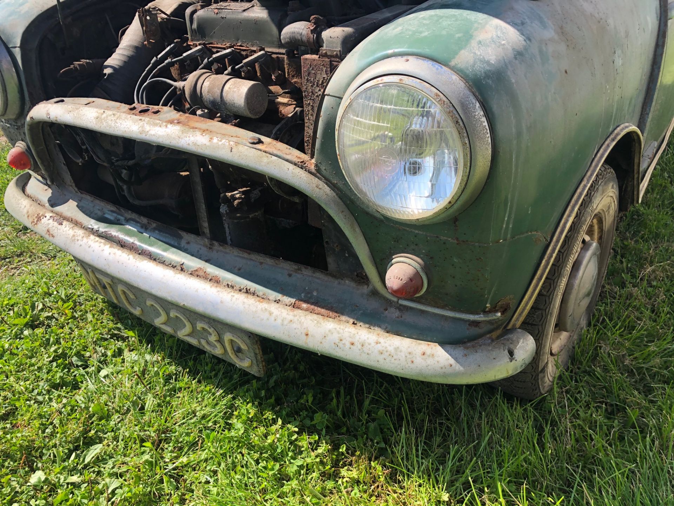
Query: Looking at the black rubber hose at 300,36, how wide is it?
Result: Roughly 0.05 m.
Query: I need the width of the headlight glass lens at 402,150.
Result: Roughly 0.17 m.
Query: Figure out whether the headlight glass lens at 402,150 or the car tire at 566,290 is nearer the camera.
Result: The headlight glass lens.
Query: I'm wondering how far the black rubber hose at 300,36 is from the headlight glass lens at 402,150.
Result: Roughly 0.39 m.
